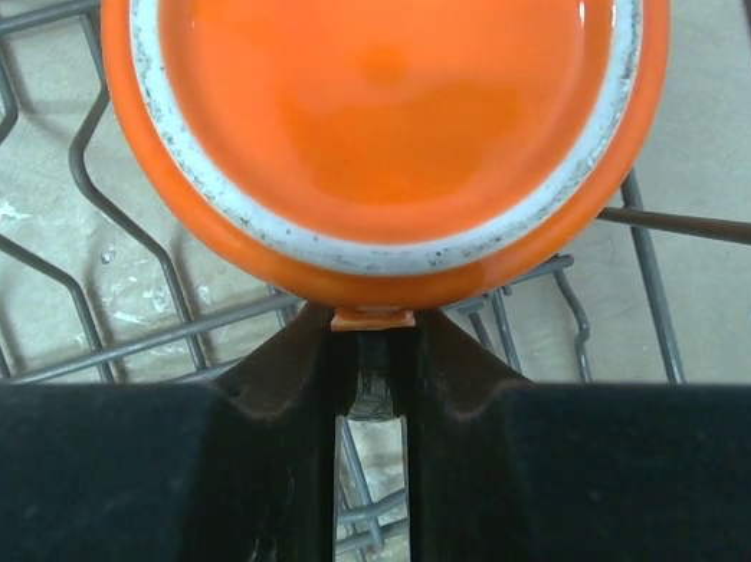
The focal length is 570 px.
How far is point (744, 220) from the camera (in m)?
0.195
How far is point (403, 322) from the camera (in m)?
0.106
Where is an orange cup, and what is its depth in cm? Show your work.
Location: (389, 61)
Opposite edges: (114, 99), (658, 99)
Apparent size = 658 - 114 = 544 px
Physical size ≈ 9.8 cm
Depth = focal length · physical size / apparent size = 570 · 9.8 / 544 = 10.3 cm
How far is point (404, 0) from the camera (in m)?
0.108
